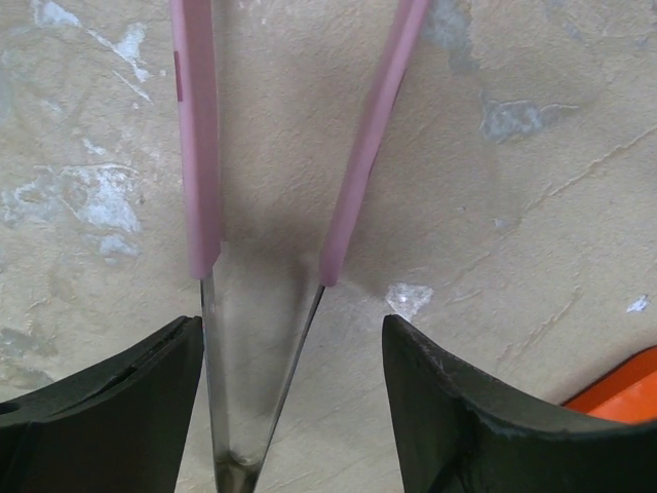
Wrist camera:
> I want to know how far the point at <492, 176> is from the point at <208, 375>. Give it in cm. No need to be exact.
Estimated: 13 cm.
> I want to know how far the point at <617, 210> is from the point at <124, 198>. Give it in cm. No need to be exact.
Estimated: 17 cm.
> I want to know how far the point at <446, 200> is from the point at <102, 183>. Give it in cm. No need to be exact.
Estimated: 12 cm.
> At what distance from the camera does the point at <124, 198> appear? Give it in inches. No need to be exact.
Roughly 6 in from the viewpoint.
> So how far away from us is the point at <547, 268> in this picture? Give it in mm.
Maybe 160 mm.
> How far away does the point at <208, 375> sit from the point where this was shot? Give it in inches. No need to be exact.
Looks like 7 in.
